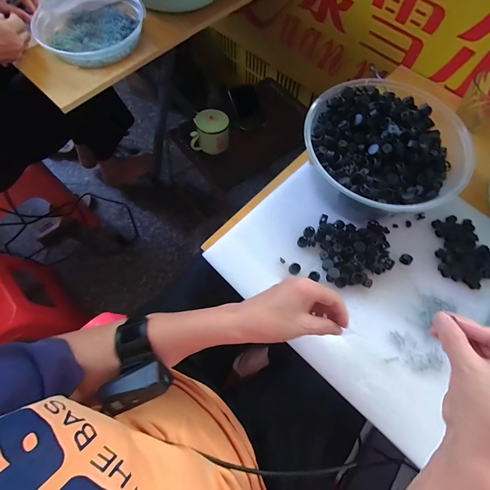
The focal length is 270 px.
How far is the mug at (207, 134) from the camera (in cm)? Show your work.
Endpoints: (210, 109), (210, 154)
Physical span ≈ 12.2 cm
Span in the image = 154 − 109 = 45 px
Depth = focal length × physical span / span in the image = 270 × 12.2 / 45 = 73.2 cm
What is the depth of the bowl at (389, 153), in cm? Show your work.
Endpoints: (305, 145), (473, 146)
Physical span ≈ 28.2 cm
Span in the image = √((473 − 305)² + (146 − 145)²) = 168 px
Depth = focal length × physical span / span in the image = 270 × 28.2 / 168 = 45.3 cm
